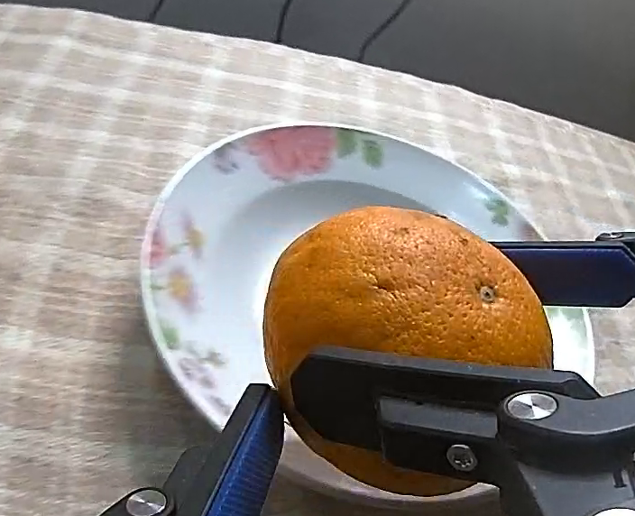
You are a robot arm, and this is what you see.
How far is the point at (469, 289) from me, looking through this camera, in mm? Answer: approx. 113 mm
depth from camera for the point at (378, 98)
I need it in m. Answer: approx. 0.353 m
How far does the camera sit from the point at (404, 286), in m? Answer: approx. 0.110 m
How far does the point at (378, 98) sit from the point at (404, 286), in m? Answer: approx. 0.267 m
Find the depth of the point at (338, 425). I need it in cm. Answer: approx. 10.0 cm
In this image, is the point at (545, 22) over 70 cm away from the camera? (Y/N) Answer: N
